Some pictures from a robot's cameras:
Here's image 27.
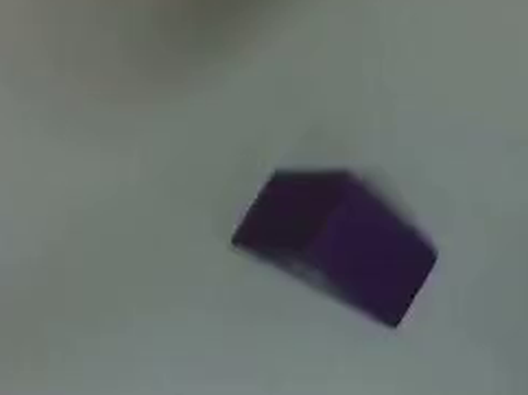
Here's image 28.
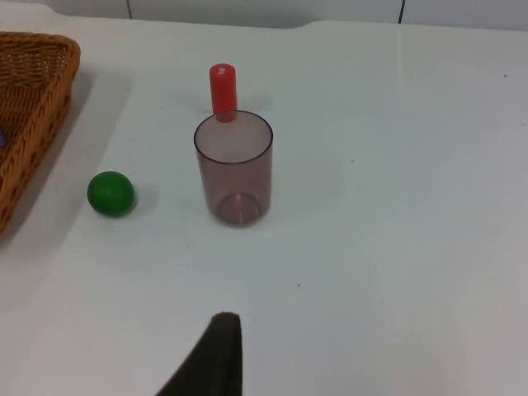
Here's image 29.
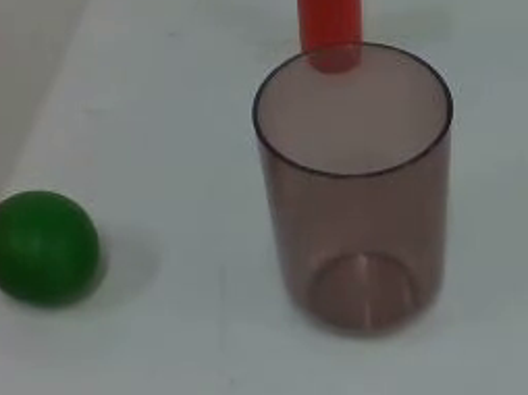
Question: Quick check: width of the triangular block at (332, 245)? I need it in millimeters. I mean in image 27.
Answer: 33 mm

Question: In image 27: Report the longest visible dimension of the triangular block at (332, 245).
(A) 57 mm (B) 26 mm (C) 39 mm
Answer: (A)

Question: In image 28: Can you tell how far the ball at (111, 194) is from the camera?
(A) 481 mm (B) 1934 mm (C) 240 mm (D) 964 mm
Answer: (A)

